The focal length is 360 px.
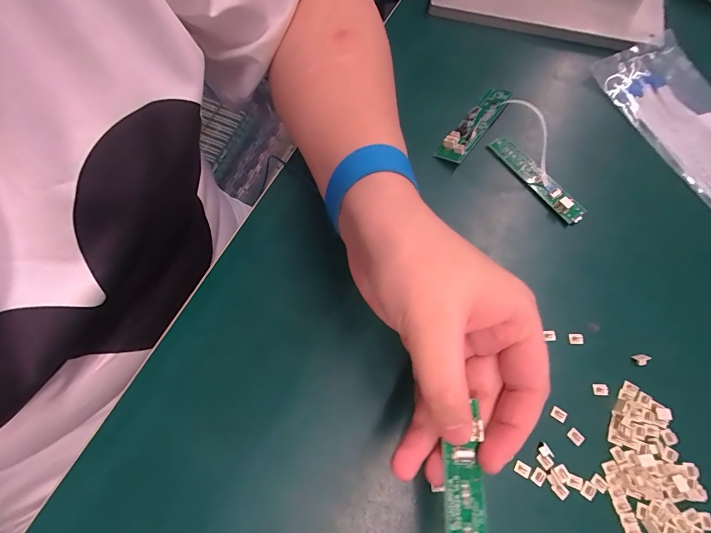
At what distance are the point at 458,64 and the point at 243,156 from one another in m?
0.461

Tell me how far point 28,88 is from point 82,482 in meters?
0.192

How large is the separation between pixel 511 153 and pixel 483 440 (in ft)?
0.700

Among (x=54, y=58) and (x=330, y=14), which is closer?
(x=54, y=58)

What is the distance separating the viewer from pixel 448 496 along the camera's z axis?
149 millimetres

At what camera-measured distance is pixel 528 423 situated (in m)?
0.149

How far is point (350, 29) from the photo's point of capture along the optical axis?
228 mm

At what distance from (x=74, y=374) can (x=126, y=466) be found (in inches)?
2.90

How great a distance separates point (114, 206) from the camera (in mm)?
171

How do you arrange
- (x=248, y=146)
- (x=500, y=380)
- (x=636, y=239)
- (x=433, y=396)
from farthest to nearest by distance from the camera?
1. (x=248, y=146)
2. (x=636, y=239)
3. (x=500, y=380)
4. (x=433, y=396)

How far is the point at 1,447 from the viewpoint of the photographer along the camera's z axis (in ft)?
0.719

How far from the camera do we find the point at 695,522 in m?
0.193

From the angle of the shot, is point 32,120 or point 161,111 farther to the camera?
point 161,111

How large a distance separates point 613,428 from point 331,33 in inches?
11.50

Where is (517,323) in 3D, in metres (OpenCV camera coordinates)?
(0.069, 0.024, 0.151)

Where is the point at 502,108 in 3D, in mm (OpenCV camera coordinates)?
(114, -122, 277)

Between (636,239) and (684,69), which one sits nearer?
(636,239)

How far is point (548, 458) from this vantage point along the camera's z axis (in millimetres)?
201

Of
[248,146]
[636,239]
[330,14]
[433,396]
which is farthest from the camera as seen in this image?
[248,146]

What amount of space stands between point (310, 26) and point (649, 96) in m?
0.308

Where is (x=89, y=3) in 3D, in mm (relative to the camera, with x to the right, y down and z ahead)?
(-112, -111, 151)

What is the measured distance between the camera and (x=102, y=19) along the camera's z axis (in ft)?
0.510

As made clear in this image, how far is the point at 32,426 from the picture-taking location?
22.8 cm
